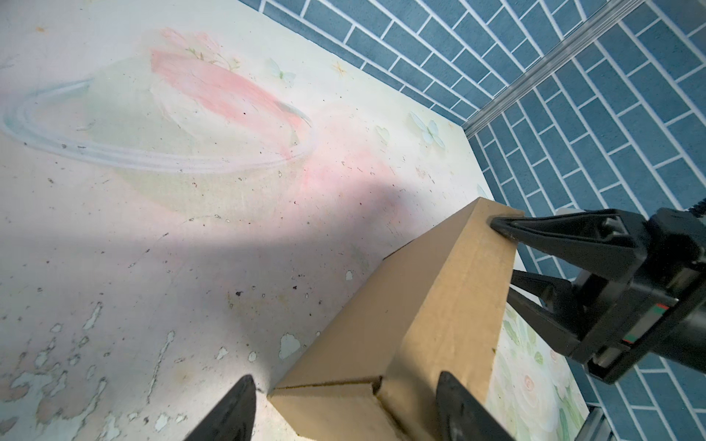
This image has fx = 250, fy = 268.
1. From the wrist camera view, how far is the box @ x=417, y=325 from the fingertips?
Something like 43 millimeters.
